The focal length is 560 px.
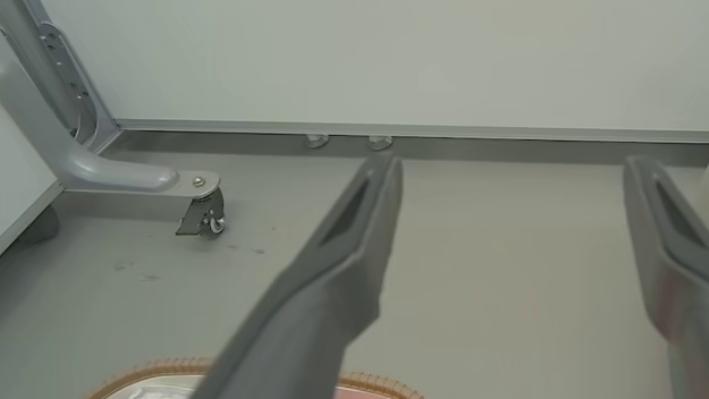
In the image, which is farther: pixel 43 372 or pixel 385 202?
pixel 43 372

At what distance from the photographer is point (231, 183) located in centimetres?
88.5

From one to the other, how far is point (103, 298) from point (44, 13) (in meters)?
0.381

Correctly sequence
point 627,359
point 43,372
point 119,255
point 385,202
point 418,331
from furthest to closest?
1. point 119,255
2. point 43,372
3. point 418,331
4. point 627,359
5. point 385,202

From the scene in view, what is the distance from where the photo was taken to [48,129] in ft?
2.528

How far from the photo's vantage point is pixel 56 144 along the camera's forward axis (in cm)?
78.3

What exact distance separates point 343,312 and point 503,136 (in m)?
0.678

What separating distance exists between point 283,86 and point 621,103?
0.447 metres

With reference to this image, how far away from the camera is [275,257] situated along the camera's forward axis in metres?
0.754

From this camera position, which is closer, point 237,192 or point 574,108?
point 574,108

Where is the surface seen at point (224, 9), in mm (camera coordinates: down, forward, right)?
(-235, 717, -159)

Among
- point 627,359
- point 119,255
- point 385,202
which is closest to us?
point 385,202

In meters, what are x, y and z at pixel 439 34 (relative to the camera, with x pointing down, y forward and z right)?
(-0.197, 0.649, 0.099)

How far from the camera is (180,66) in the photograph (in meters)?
0.805

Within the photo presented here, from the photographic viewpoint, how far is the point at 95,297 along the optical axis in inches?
30.66

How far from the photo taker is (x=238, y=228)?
0.812 m

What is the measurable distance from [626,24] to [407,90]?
0.288m

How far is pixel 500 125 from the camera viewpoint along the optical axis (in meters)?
0.718

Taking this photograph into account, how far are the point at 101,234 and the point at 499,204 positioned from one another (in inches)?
21.44

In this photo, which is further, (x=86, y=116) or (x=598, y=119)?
(x=86, y=116)

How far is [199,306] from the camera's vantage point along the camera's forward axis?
0.729 metres

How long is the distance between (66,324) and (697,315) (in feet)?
2.599

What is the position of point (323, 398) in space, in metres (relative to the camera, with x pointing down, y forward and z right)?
(0.027, 0.082, -0.003)
